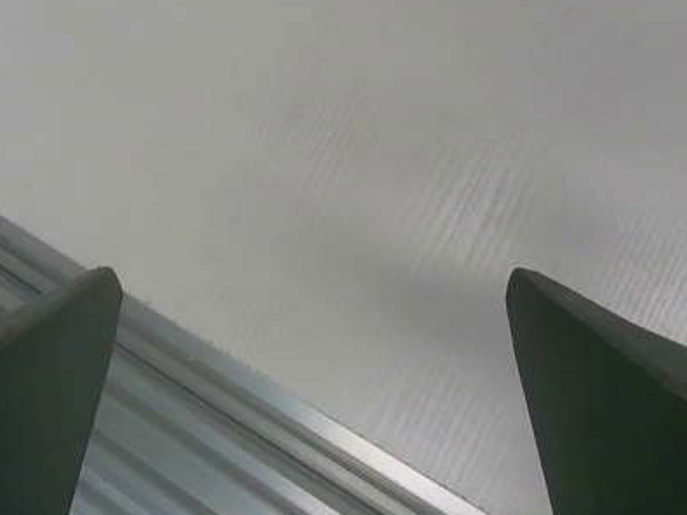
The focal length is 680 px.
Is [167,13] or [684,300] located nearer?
[684,300]

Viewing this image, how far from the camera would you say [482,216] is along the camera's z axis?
334 mm

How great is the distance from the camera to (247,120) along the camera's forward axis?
36.8 centimetres

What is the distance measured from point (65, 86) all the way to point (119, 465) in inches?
8.97

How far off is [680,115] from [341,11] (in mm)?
173

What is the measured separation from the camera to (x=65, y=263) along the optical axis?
15.79 inches

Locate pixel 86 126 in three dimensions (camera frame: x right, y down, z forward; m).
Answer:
(-0.155, -0.079, 0.397)

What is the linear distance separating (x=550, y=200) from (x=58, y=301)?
0.258 meters

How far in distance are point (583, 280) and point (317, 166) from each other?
14.3cm

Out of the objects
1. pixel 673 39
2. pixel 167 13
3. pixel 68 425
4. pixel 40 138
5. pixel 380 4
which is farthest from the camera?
pixel 40 138

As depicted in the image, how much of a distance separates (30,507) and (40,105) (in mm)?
354

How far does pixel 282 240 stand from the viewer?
0.363 m

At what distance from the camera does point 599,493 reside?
10.7 centimetres

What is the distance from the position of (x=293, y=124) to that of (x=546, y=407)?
0.853ft

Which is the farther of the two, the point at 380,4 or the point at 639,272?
the point at 380,4

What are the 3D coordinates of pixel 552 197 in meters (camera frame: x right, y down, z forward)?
(0.099, -0.029, 0.326)

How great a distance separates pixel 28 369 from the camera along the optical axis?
0.343 feet

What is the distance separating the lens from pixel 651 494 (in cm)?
9.1

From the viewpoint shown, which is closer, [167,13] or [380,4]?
[380,4]

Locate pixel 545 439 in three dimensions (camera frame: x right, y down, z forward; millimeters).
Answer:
(38, 34, 131)

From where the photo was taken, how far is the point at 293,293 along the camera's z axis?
362 mm

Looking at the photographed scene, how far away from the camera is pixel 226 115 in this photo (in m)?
0.371

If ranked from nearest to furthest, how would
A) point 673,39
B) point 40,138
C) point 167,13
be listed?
point 673,39 < point 167,13 < point 40,138
